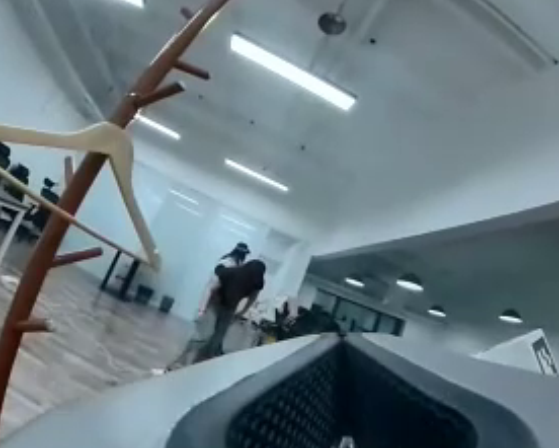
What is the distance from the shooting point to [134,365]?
262.9cm

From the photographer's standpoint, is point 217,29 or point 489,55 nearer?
point 489,55

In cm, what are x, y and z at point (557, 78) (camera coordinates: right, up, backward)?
(208.3, 106.9, -155.6)

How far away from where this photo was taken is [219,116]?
5351mm

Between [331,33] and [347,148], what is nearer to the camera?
[331,33]

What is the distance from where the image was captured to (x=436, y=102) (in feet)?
9.32

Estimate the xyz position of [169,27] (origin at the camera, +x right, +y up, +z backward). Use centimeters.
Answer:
(-156.0, 255.1, -354.0)

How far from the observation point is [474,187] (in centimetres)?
219.4

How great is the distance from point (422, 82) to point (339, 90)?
1112mm

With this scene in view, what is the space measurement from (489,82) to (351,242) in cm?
293.9

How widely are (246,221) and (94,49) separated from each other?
3.98m

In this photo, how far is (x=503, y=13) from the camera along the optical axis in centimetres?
149.7

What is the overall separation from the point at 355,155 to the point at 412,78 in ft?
6.30

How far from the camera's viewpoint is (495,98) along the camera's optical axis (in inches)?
90.93

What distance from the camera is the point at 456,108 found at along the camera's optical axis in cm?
277.2

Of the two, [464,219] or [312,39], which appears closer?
[464,219]

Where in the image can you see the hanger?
[45, 138]

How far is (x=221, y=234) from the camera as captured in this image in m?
5.80
